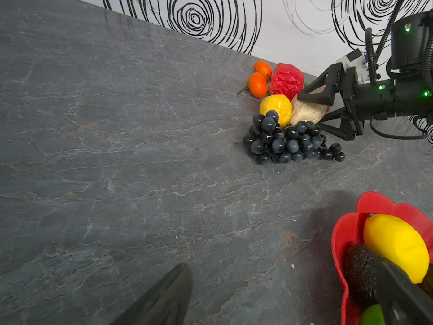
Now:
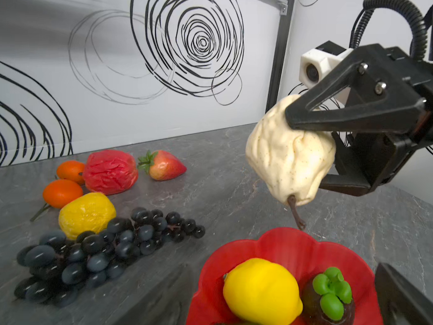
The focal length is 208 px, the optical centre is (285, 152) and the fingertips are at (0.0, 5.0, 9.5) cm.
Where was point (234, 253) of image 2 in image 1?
[378, 203]
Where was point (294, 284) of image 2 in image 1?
[428, 257]
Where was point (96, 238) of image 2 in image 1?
[295, 130]
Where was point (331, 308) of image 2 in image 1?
out of view
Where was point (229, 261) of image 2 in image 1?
[375, 207]
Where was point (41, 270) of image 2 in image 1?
[263, 134]
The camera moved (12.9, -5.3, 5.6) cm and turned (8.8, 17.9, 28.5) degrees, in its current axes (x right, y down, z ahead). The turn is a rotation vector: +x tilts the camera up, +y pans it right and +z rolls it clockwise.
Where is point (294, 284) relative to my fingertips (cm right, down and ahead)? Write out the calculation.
In image 1: (428, 257)
Lens distortion: small
Without the rotation = (428, 257) rotated by (-8.8, -17.9, -28.5) degrees = (388, 217)
Disparity in x = 388 - 294 = 94 px
Pixels from centre = 388 - 285 = 103 px
Depth = (focal length * move right - pixels from centre * move ahead) / disparity = (208 * 12.9 - 103 * 5.6) / 94 = (2683.2 - 576.8) / 94 = 2106.4 / 94 = 22.4 cm
Right of the camera: about 1.0 cm
Down from the camera: about 13.4 cm
Offset = (right, down, depth) - fingertips = (1.0, 13.4, 22.4) - (0.0, 5.0, 9.5) = (1.0, 8.4, 12.9) cm
If I closed now, would that point be between the fingertips? no
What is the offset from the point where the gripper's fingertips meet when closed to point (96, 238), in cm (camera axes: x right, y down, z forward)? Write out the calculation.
In image 1: (295, 130)
Lens distortion: small
Without the rotation = (295, 130) rotated by (-8.8, -17.9, -28.5) degrees = (227, 175)
Disparity in x = 227 - 96 = 131 px
Pixels from centre = 227 - 285 = -58 px
Depth = (focal length * move right - pixels from centre * move ahead) / disparity = (208 * 12.9 - (-58) * 5.6) / 131 = (2683.2 - (-324.8)) / 131 = 3008 / 131 = 23.0 cm
Right of the camera: about -21.0 cm
Down from the camera: about 8.8 cm
Offset = (right, down, depth) - fingertips = (-21.0, 8.8, 23.0) - (0.0, 5.0, 9.5) = (-21.0, 3.8, 13.5) cm
If I closed now, would that point be between the fingertips? no
